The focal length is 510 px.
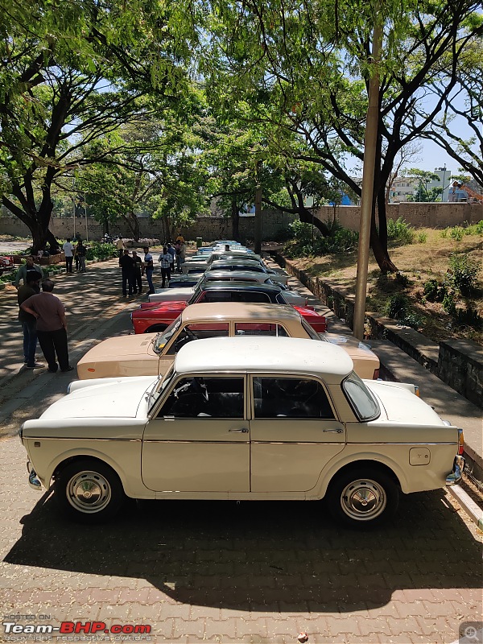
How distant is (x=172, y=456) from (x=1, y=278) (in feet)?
54.2

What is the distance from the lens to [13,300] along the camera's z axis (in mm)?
15469

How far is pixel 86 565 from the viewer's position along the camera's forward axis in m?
3.96

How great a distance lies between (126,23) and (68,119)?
1451 cm

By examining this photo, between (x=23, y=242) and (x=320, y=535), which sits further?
(x=23, y=242)

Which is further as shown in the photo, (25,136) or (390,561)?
(25,136)

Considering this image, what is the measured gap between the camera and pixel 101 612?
350 cm

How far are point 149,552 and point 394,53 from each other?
886 centimetres

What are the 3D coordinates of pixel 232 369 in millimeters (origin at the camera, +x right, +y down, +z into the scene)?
(-79, 403, 4352)

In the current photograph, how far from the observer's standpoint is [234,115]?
13.8 metres

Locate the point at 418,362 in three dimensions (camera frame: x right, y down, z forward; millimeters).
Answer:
(3014, 693, 8664)

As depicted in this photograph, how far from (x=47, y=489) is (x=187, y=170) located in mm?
17272

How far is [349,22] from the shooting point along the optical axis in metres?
9.29

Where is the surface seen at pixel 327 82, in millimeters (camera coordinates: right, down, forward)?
(1887, -5270, 11180)

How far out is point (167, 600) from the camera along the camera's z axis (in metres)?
3.62

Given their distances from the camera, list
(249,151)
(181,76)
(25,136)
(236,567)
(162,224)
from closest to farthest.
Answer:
(236,567) → (25,136) → (181,76) → (249,151) → (162,224)

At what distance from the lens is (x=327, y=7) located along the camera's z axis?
891 cm

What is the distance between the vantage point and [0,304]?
14820 mm

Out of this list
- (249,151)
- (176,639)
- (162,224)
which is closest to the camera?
(176,639)

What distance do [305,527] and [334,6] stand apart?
868 cm

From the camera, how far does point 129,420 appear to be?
14.2ft

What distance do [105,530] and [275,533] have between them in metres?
1.47

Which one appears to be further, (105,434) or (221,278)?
(221,278)
